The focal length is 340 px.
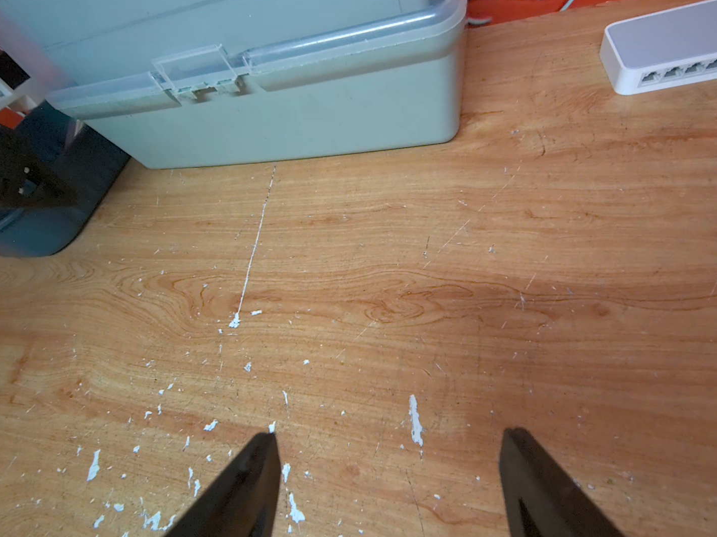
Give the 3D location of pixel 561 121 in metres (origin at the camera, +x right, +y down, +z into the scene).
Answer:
(0.183, -0.123, 0.283)

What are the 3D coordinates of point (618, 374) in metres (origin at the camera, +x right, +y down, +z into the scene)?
(0.154, 0.058, 0.188)

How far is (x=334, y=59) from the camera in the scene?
0.248 meters

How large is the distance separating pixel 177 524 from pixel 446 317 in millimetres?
198

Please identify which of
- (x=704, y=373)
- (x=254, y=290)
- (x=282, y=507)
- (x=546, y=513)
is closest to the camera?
(x=546, y=513)

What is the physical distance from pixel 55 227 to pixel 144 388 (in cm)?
26.7

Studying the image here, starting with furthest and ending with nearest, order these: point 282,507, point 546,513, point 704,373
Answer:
1. point 282,507
2. point 704,373
3. point 546,513

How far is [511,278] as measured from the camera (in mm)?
236

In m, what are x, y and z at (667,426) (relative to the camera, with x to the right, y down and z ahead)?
(0.166, 0.079, 0.170)

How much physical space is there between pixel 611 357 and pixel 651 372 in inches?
0.80

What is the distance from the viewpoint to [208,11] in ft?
0.887

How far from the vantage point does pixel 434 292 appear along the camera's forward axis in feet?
0.828

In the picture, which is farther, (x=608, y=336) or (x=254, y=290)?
(x=254, y=290)

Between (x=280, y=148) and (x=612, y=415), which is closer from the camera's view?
(x=612, y=415)

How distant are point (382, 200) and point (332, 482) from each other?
211 mm

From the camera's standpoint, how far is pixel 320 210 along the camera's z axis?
334 mm

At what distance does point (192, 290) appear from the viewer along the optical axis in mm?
343

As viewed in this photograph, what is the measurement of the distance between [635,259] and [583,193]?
0.062 metres

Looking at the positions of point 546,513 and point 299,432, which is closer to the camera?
point 546,513

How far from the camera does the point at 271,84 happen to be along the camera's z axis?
0.934 ft

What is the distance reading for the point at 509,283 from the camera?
0.236 metres

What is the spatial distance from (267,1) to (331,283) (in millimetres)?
205

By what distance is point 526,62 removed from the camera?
0.332 metres
